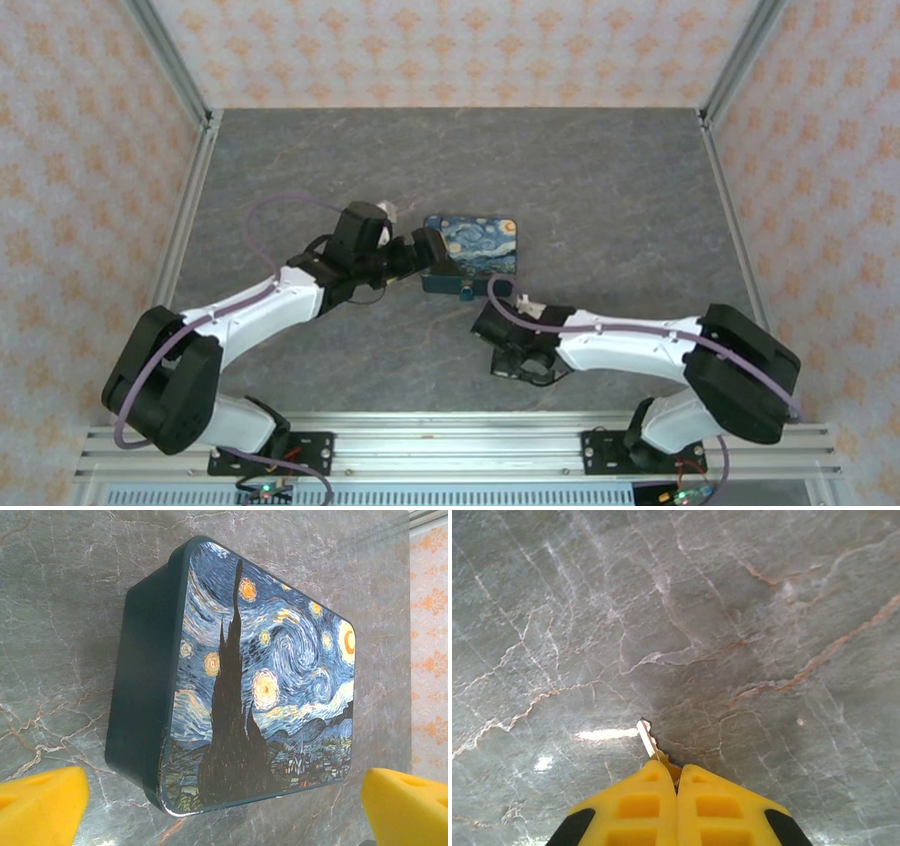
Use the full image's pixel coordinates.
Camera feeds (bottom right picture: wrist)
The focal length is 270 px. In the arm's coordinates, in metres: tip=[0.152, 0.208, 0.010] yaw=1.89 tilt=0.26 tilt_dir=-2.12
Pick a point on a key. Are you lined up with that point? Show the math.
Key: at (648, 738)
Spot straight below the gripper: (680, 776)
Offset right in the image ≈ -0.011 m
Offset up in the image ≈ 0.014 m
Image right, in the arm's axes = (cos(yaw), sin(yaw)) = (cos(1.89), sin(1.89)) = (-0.314, 0.949)
Image up, in the arm's axes = (-sin(yaw), cos(yaw)) = (-0.949, -0.314)
Move = offset right × image right + offset up × image up = -0.011 × (-0.314, 0.949) + 0.014 × (-0.949, -0.314) = (-0.010, -0.015) m
Target = tip + move = (0.152, 0.208) + (-0.010, -0.015) = (0.142, 0.193) m
Length of the move = √((-0.010)² + (-0.015)²) = 0.018 m
Lined up (within 0.02 m)? 0.018 < 0.02, so yes
